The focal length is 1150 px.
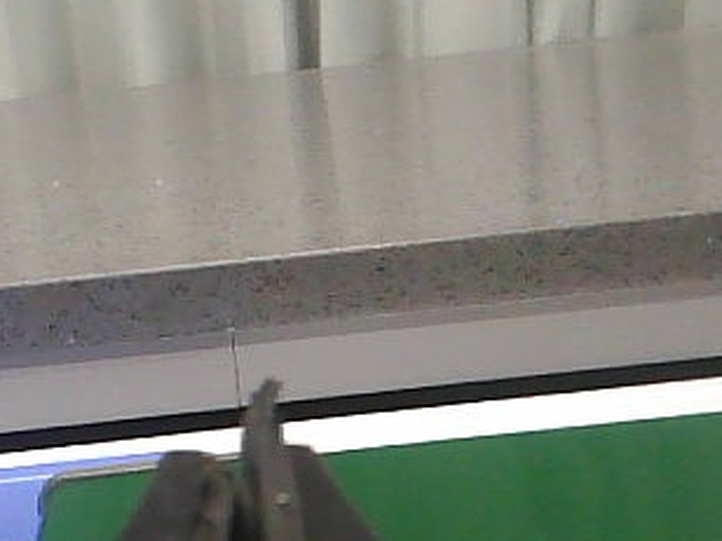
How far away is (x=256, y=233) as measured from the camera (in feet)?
2.107

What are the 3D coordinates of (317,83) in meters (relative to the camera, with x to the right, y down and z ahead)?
(-0.042, -0.183, 1.124)

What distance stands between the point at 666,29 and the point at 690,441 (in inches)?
35.46

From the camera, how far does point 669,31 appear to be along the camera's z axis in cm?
124.0

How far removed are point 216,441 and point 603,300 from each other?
0.717ft

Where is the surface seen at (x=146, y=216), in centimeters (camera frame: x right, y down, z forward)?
(-13.1, -3.3, 69.2)

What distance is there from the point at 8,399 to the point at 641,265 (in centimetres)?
34.1

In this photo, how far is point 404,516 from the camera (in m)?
0.399

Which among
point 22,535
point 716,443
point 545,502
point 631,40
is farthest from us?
point 631,40

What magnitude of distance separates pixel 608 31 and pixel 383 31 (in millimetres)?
234

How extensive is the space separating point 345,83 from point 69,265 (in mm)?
554

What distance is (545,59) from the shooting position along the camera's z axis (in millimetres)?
1137

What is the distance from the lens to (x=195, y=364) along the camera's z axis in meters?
0.613

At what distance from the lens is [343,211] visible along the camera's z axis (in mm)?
670

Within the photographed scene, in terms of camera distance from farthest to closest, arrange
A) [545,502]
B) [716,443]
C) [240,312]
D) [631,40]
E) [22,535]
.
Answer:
[631,40] > [240,312] > [22,535] > [716,443] > [545,502]

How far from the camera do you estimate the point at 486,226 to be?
0.618m

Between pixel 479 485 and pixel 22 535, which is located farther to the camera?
pixel 22 535

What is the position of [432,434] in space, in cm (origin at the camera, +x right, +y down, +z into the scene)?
(3.6, 8.5, 60.1)

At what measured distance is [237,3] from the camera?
1.168 meters

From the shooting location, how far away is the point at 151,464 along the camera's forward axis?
43.7 cm

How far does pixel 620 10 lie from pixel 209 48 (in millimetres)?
428

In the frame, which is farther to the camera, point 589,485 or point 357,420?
point 357,420

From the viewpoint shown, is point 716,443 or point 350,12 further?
point 350,12
